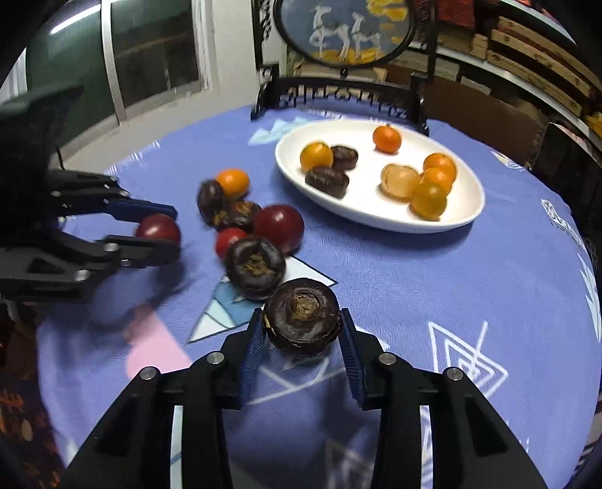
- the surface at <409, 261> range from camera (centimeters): 18
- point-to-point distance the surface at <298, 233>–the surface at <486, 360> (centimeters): 18
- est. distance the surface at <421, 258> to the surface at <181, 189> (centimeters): 28
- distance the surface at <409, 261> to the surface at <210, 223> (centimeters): 19
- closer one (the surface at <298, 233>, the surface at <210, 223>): surface at <298, 233>
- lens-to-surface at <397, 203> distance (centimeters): 22
